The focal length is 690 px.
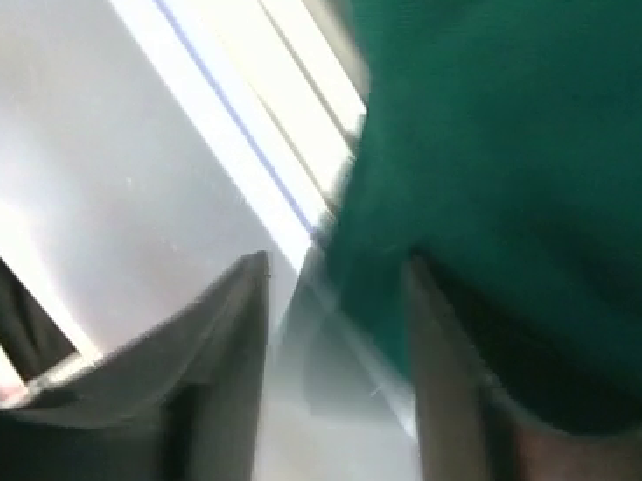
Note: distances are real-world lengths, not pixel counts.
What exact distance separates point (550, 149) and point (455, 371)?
6.0cm

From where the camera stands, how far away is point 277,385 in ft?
1.321

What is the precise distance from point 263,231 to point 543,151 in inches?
7.00

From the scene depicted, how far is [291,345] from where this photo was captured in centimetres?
35.3

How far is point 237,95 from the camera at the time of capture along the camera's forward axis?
9.63 inches

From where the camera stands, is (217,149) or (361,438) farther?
(361,438)

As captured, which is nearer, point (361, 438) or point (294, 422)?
point (361, 438)

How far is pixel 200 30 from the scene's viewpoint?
0.770ft

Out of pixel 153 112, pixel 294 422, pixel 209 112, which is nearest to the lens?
pixel 209 112

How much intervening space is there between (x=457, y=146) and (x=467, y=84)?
0.52 inches

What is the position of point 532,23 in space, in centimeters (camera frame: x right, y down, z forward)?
(3.8, -3.9, 12.0)

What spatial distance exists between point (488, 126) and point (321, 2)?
3.17 inches

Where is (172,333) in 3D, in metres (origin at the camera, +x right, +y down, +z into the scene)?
(-0.021, 0.013, 0.101)

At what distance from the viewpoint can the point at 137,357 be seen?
3.62 inches

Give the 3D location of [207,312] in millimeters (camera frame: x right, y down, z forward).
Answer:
(-18, 11, 110)

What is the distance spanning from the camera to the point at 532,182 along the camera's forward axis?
135 mm

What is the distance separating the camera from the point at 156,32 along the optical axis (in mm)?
248

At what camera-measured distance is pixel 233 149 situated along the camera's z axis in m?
0.266

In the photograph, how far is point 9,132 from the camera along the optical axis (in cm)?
43.1

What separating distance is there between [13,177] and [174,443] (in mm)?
473

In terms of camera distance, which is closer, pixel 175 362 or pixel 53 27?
pixel 175 362

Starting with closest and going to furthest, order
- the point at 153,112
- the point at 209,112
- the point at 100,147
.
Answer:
1. the point at 209,112
2. the point at 153,112
3. the point at 100,147
